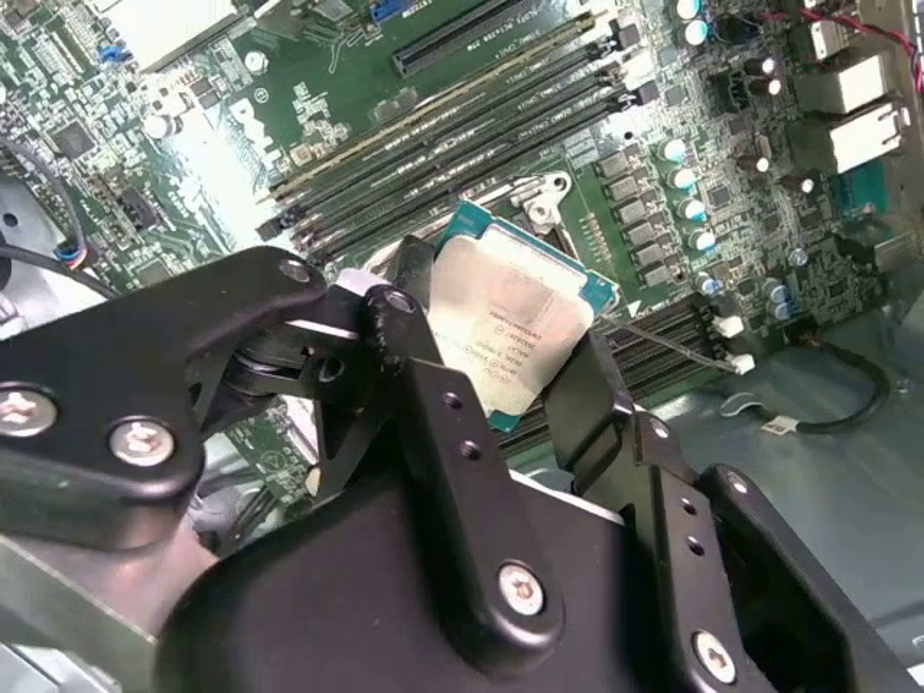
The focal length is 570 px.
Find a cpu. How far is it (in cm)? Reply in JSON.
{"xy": [513, 325], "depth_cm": 14.4}
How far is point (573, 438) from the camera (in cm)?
13.4
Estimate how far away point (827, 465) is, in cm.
21.2
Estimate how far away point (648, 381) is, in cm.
27.2
